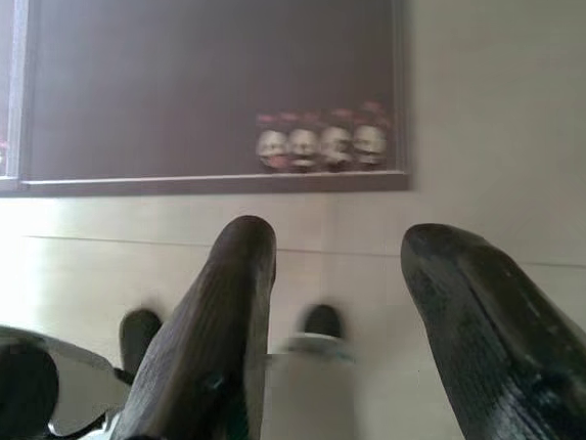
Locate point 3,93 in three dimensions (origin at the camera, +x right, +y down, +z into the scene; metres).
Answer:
(-0.554, -0.242, 0.766)

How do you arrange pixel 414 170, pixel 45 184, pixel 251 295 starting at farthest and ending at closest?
pixel 45 184, pixel 414 170, pixel 251 295

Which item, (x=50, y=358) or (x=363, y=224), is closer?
(x=50, y=358)

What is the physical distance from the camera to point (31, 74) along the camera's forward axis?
76.0 cm

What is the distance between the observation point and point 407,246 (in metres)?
0.095

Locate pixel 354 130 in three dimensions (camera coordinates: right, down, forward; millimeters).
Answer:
(96, -141, 643)

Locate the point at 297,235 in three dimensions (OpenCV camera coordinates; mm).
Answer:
(6, 25, 651)

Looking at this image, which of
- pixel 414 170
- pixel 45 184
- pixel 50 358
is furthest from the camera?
pixel 45 184

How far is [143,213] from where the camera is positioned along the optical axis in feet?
2.298

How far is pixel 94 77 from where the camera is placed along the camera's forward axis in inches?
29.00

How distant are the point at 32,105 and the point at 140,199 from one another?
292mm

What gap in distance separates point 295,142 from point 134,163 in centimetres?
28.6

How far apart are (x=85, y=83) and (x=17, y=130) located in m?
0.160

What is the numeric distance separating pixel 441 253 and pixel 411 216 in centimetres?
56.5

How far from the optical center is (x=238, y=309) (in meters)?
0.064

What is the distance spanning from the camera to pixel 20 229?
29.16 inches

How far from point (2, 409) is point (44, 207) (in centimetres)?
53.2

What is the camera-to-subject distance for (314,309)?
63.6cm

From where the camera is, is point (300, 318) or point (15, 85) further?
point (15, 85)

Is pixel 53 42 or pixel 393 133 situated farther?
pixel 53 42

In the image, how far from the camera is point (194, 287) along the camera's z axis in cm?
6.9

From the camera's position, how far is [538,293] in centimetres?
6.4

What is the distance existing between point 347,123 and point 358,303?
11.05 inches
